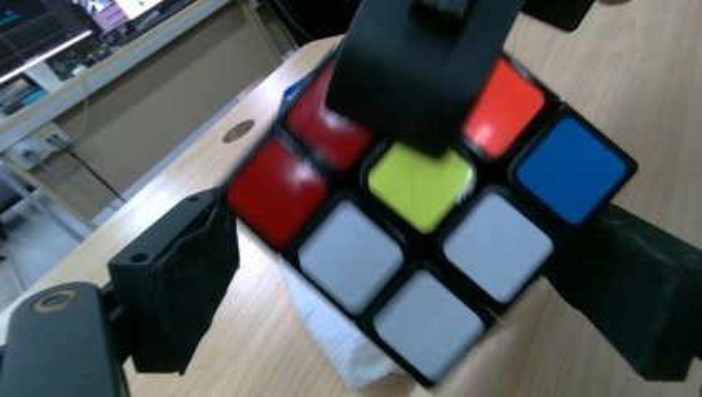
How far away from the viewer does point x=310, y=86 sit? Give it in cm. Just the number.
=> 7.2
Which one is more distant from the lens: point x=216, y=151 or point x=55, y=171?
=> point x=55, y=171
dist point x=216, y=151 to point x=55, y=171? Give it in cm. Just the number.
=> 120.1
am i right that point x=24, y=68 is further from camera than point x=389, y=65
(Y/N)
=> Y
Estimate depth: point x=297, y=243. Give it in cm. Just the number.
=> 7.7
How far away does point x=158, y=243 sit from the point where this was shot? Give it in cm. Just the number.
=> 7.2
